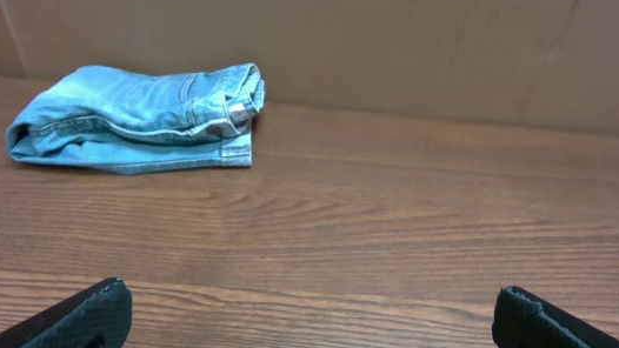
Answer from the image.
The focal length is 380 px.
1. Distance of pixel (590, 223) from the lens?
approx. 16.6 inches
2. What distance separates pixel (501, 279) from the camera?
approx. 13.3 inches
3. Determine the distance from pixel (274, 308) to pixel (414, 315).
approx. 4.3 inches
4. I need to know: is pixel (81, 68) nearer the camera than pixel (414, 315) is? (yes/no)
no
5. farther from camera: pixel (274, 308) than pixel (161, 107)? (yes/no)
no
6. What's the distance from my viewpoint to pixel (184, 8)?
approx. 21.2 inches
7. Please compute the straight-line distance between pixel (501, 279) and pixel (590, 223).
approx. 6.7 inches
